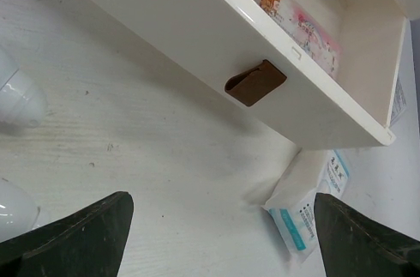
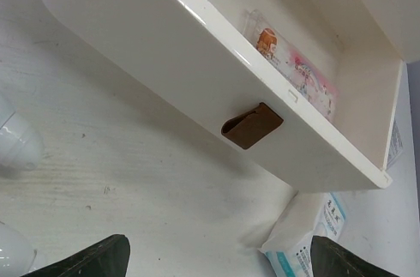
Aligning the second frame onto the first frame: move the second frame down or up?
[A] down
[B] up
B
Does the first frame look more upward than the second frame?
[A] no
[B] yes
A
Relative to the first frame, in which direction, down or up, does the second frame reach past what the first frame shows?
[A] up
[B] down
A
